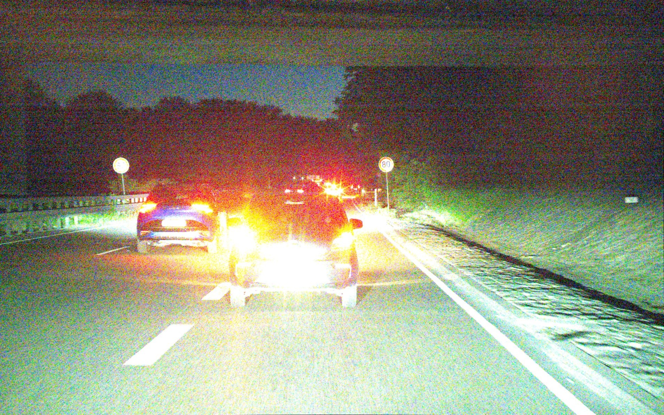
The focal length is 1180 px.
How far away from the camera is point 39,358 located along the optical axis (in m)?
10.7

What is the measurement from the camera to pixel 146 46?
34.9m

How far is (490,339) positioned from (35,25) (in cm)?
1805

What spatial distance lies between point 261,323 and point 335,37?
1874 centimetres

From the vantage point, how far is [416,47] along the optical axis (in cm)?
3620

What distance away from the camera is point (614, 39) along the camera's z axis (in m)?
33.1

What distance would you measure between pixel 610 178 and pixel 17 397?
3287 cm

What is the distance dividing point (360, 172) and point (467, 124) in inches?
694

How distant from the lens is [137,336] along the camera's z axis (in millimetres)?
12258

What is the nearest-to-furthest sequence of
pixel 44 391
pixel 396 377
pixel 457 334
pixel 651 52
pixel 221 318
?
pixel 44 391 < pixel 396 377 < pixel 457 334 < pixel 221 318 < pixel 651 52

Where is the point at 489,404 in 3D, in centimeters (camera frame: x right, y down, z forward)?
(116, 145, 862)

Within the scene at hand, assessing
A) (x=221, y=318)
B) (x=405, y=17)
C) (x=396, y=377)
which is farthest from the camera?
(x=405, y=17)

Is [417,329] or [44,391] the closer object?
[44,391]

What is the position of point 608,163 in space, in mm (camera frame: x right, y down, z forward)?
(10619, -1503, 45217)

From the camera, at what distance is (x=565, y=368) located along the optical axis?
1021 centimetres

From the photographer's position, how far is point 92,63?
1714 inches

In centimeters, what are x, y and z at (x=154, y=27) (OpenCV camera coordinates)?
(-419, -416, 2822)

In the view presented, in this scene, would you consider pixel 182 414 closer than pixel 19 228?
Yes

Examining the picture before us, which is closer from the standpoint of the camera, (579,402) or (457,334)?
(579,402)

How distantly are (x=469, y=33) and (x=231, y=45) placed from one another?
7.51 m

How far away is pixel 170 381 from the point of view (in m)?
9.59

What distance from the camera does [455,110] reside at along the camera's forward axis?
256 ft

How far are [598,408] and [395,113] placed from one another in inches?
2620
